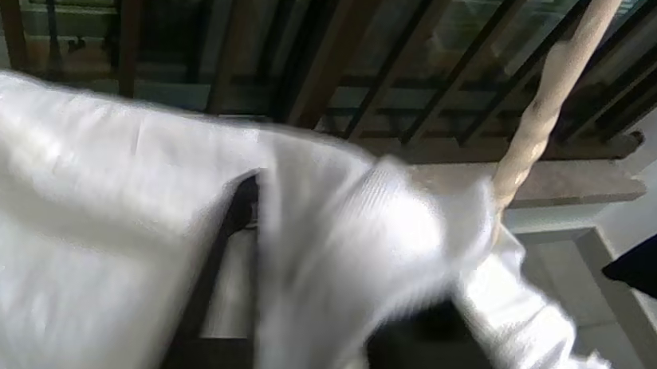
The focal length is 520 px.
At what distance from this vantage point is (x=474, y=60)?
35.24 inches

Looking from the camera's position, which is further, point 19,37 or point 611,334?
point 611,334

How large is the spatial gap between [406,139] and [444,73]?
15.4 cm

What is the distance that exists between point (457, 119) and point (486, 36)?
0.780 feet

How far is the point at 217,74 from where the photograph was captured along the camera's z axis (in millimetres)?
747

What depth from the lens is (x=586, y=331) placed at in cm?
141.5

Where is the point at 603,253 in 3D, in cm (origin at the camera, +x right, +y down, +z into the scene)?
(74.2, 19.0, 150.5)

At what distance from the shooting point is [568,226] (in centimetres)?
148.5

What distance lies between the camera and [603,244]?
4.909 ft

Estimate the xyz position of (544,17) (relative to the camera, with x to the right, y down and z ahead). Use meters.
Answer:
(0.347, -0.272, 0.905)

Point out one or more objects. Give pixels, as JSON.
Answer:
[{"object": "garment", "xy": [68, 191]}]

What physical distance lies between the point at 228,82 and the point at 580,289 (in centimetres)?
117.9

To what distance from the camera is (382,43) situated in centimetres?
81.7

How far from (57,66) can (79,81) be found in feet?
0.14

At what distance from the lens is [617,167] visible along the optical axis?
4.439 ft

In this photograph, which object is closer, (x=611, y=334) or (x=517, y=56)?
(x=517, y=56)

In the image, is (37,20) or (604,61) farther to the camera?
(604,61)

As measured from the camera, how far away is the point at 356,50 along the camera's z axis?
80.8 centimetres
